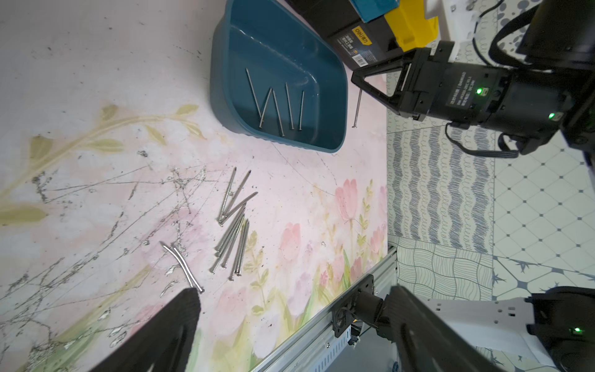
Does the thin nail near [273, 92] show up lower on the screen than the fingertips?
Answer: no
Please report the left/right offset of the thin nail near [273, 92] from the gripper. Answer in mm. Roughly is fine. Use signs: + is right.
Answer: -32
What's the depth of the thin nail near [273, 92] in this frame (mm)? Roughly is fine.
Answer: 345
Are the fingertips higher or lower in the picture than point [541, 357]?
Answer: higher
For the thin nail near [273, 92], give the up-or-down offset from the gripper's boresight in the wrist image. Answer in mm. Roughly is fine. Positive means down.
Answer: -55
